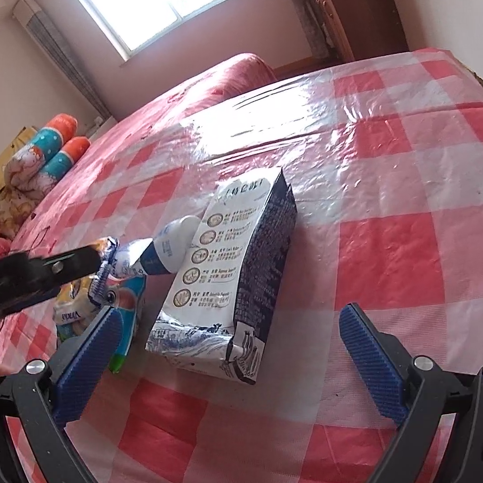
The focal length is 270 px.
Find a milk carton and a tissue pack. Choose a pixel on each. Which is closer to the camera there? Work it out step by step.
Milk carton: pixel (231, 262), depth: about 14.2 cm
Tissue pack: pixel (129, 311), depth: about 16.9 cm
Comparison: 14.2 < 16.9
Answer: milk carton
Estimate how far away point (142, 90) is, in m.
2.468
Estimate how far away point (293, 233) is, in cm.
17.0
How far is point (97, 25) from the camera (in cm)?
192.3
